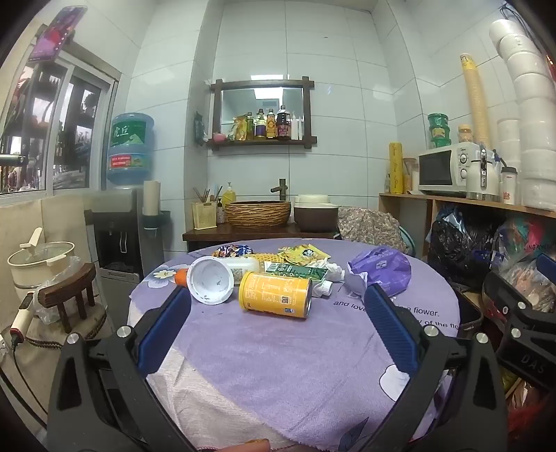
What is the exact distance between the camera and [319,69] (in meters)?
1.34

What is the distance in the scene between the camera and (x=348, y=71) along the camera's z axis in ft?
4.41

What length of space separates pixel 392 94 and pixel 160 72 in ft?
5.82

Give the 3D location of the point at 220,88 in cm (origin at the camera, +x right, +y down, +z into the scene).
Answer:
(-43.5, -103.4, 133.2)

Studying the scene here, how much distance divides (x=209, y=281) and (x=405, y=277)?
417mm

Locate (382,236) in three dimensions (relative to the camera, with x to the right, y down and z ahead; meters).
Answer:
(0.558, 0.059, 1.043)

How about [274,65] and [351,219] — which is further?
[274,65]

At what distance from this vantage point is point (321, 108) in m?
1.40

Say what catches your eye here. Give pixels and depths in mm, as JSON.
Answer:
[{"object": "smooth white plastic cup", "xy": [210, 280], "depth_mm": 425}, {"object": "yellow can", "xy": [275, 294], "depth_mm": 322}, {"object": "purple flowered tablecloth", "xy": [278, 365], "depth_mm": 223}]

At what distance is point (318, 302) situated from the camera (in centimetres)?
38.0

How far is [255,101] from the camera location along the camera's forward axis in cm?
139.5

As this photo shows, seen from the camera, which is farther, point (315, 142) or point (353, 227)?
point (315, 142)

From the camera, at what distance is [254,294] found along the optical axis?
0.33 meters

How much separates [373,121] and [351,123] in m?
0.20

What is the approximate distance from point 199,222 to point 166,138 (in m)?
0.54

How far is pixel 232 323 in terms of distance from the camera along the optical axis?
0.31 meters

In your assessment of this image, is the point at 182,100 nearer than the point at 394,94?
Yes

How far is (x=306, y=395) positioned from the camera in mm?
172
